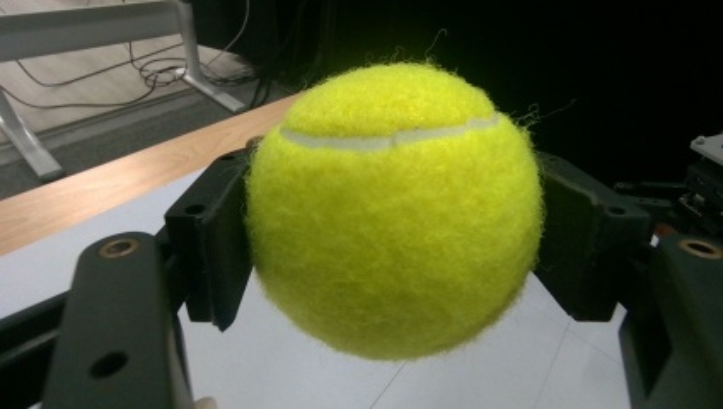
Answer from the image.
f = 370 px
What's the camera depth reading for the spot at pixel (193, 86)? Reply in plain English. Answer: The distance from the camera to the spot at pixel (193, 86) is 1.92 m.
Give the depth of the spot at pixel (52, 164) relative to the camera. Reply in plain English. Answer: The camera depth at the spot at pixel (52, 164) is 1.30 m.
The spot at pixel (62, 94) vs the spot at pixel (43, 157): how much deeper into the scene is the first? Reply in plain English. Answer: Depth-wise, the spot at pixel (62, 94) exceeds the spot at pixel (43, 157) by 0.41 m.
